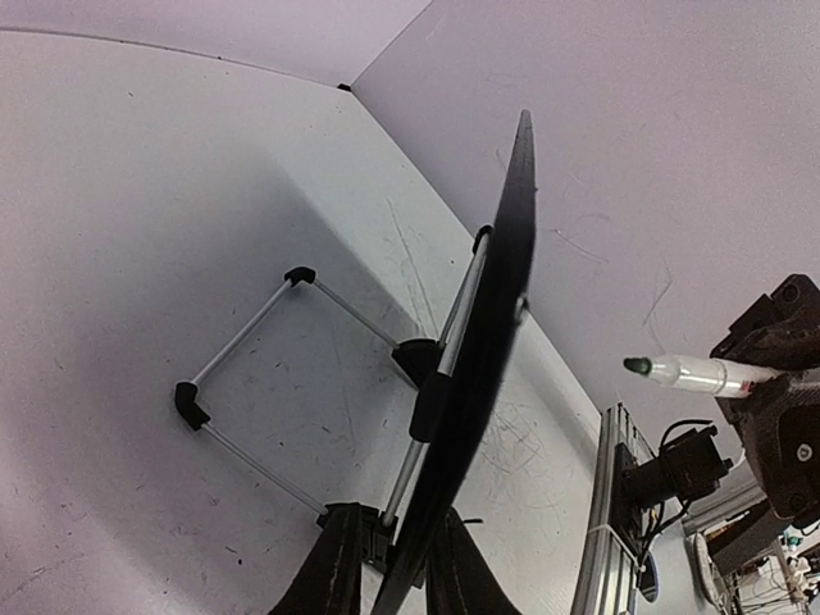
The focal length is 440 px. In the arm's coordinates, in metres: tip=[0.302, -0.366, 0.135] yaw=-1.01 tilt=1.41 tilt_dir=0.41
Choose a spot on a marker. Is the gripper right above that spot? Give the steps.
Marker: at (715, 377)
Spot straight below the gripper: (205, 586)
Gap right in the image ≈ 0.034 m
Gap up in the image ≈ 0.012 m
Image right, in the arm's axes = (cos(yaw), sin(yaw)) = (cos(-1.01), sin(-1.01)) = (0.532, -0.847)
Image up, in the arm's axes = (-sin(yaw), cos(yaw)) = (0.847, 0.532)
Move = gap right × image right + gap up × image up = 0.034 × (0.532, -0.847) + 0.012 × (0.847, 0.532) = (0.028, -0.022) m
New position = tip + move = (0.302, -0.366) + (0.028, -0.022) = (0.330, -0.388) m
Distance to move = √(0.028² + (-0.022)²) = 0.036 m
Lined up (within 0.02 m)? 0.036 ≥ 0.02, so no
